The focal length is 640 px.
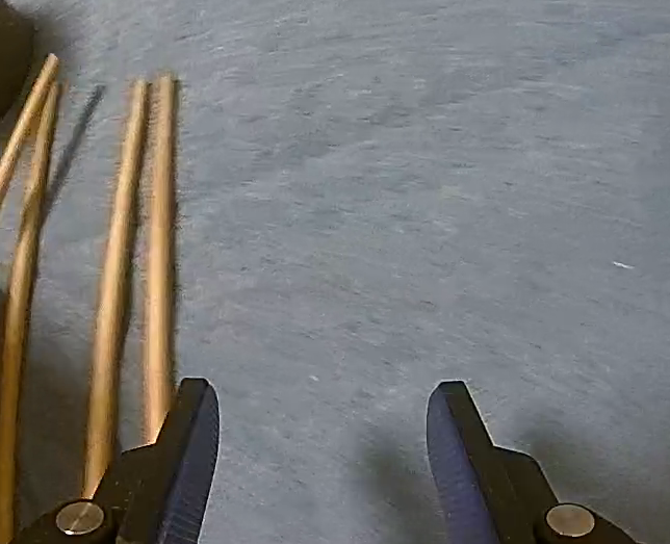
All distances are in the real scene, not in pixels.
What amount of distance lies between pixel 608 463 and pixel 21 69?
27.8 cm

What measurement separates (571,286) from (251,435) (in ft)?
0.35

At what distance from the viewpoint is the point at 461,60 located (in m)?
0.20

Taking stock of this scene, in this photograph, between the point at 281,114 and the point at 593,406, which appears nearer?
the point at 593,406

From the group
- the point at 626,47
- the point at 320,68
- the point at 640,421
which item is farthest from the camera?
the point at 320,68

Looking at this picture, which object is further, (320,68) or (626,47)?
(320,68)

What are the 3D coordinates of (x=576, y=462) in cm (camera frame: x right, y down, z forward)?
(6.8, 5.4, 16.6)

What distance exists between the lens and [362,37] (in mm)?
213

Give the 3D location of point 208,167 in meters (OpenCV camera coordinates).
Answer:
(-0.044, -0.036, 0.220)

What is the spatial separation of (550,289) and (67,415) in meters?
0.17

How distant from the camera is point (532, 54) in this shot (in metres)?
0.19

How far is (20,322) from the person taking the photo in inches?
8.88

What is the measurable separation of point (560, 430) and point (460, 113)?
0.335 feet

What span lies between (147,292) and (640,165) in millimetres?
167

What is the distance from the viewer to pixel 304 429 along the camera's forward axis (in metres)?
0.19

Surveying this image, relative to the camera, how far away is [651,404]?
163 mm

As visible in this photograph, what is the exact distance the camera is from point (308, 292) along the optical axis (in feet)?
0.66

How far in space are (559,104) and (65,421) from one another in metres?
0.20

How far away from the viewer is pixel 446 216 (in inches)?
7.57

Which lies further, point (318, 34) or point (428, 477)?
point (318, 34)

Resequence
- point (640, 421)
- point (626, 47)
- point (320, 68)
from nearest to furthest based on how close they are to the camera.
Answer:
1. point (640, 421)
2. point (626, 47)
3. point (320, 68)

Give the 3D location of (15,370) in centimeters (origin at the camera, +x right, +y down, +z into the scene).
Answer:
(-12.2, 3.9, 22.2)

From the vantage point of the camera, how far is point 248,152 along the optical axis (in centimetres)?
21.6
